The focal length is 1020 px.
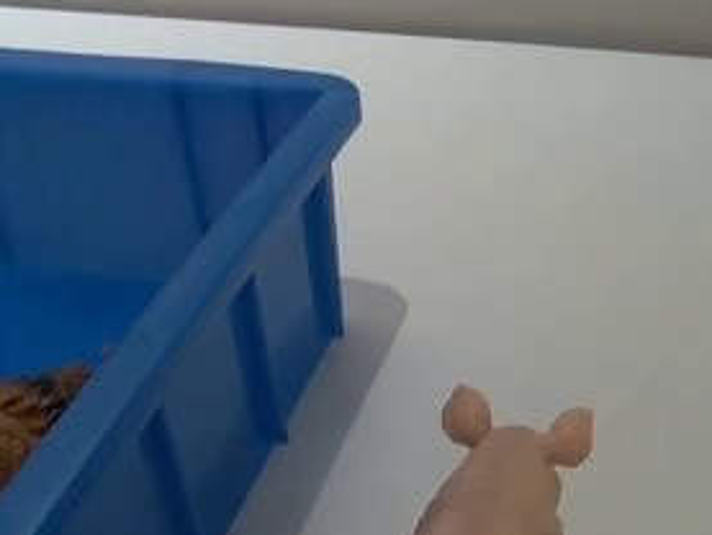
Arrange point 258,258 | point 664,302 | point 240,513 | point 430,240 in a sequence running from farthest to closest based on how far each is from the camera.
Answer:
point 430,240 → point 664,302 → point 240,513 → point 258,258

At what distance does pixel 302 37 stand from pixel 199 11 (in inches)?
2.55

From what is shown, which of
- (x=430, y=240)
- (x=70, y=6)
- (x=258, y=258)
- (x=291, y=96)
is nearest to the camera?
(x=258, y=258)

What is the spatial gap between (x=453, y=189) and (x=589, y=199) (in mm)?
49

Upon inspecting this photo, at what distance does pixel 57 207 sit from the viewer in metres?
0.319

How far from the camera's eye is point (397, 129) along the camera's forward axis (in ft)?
1.351

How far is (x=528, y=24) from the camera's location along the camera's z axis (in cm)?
47.9

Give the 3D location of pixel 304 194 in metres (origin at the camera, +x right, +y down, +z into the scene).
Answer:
(-0.012, -0.017, 0.241)

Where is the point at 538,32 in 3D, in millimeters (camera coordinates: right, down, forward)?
(85, -108, 479)

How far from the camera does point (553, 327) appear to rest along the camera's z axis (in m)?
0.301

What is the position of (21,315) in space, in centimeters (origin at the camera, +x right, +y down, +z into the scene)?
(-10.2, 1.5, 31.8)

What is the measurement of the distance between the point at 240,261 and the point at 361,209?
0.155 metres

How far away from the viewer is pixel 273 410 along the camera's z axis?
0.251 meters

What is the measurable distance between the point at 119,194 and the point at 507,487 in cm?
16.9

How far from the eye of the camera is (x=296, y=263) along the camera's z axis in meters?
0.264

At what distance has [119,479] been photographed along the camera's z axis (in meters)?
0.181

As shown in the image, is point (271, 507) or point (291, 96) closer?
point (271, 507)

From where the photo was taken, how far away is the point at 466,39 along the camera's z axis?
490mm

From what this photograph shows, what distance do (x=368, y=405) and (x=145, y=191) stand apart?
9.2 centimetres

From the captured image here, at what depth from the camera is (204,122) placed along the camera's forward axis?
0.286 meters

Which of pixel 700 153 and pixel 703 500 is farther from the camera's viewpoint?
pixel 700 153

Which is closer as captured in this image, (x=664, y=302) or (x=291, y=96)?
(x=291, y=96)

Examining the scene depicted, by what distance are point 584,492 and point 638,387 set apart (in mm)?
44
